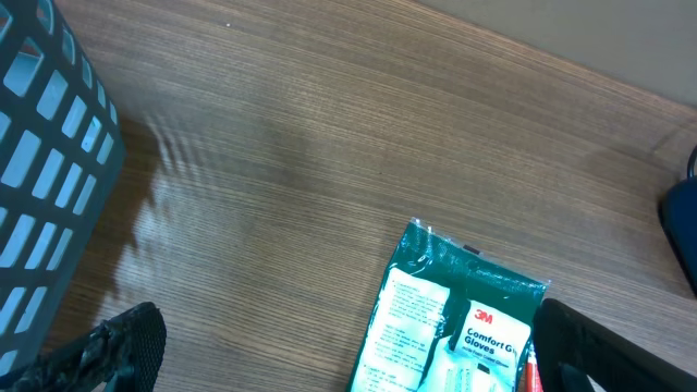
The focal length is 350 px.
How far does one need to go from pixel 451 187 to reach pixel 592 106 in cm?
20.9

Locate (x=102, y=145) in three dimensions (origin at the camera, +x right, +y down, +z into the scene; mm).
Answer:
(-171, -36, 242)

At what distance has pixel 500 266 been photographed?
310mm

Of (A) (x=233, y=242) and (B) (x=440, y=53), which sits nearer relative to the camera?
(A) (x=233, y=242)

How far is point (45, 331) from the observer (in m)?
0.241

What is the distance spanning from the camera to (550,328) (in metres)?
0.085

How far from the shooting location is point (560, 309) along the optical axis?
8.5cm

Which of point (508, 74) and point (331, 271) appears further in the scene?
point (508, 74)

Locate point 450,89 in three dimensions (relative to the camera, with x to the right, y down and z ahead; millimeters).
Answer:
(105, -112, 369)

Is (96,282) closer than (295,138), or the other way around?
(96,282)

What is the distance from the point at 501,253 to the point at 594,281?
0.321ft

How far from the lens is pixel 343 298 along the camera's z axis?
0.959ft

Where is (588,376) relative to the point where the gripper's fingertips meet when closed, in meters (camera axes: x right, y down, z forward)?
(0.050, 0.003, -0.023)

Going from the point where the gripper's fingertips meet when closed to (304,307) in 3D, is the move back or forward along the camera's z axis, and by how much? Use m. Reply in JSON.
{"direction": "forward", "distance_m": 0.189}

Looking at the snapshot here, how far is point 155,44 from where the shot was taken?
329 millimetres

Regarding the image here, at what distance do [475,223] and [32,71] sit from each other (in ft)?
1.066

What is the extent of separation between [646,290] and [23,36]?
498mm

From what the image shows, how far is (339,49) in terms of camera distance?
1.182 ft

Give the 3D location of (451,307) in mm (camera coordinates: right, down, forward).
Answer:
(83, 91, 289)

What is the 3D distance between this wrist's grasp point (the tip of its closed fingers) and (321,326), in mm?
201

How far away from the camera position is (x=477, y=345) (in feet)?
0.932

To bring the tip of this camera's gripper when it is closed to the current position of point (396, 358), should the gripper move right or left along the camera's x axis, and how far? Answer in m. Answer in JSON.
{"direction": "right", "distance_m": 0.038}

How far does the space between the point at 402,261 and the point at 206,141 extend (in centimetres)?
20.0

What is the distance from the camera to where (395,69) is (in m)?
0.365

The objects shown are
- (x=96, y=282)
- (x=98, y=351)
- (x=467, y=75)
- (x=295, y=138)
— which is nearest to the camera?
(x=98, y=351)

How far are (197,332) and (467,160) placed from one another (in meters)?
0.282

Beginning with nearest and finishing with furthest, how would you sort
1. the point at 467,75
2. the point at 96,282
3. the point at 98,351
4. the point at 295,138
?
the point at 98,351
the point at 96,282
the point at 295,138
the point at 467,75
